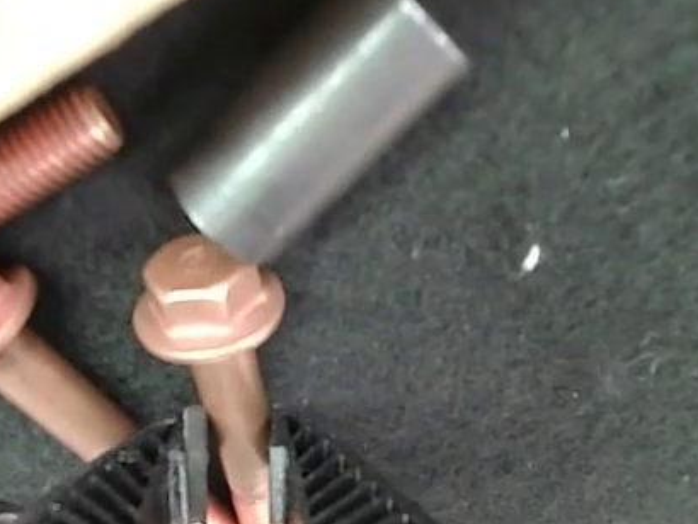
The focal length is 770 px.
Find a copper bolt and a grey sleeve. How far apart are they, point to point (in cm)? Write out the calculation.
Copper bolt: at (215, 312), depth: about 9.9 cm
Grey sleeve: at (317, 116), depth: about 8.8 cm
Difference in the image plane: about 2.5 cm
Depth difference = 9.9 - 8.8 = 1.1 cm
Distance = sqrt(difference in the image plane^2 + depth difference^2) = sqrt(2.5^2 + 1.1^2) = 2.7 cm
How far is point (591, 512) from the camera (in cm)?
14.5
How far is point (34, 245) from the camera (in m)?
0.11
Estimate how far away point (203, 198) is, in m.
0.09
